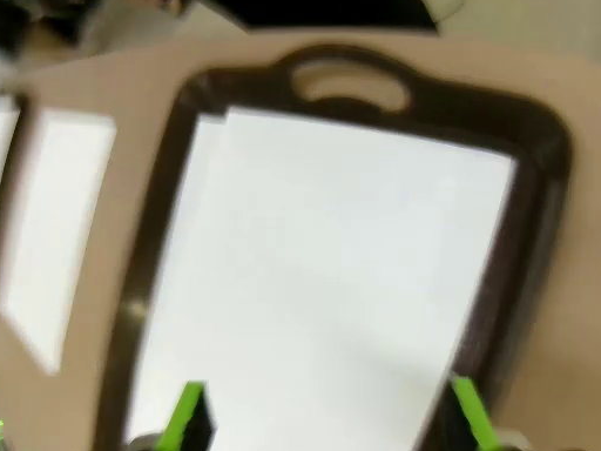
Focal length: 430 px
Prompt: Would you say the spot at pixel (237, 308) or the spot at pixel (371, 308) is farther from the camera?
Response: the spot at pixel (237, 308)

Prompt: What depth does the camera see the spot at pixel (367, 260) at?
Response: 0.245 m

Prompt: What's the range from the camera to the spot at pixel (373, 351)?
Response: 0.235 m

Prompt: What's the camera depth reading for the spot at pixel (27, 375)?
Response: 0.452 m

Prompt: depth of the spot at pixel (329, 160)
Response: 0.269 m

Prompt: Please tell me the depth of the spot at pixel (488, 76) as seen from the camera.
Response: 0.224 m

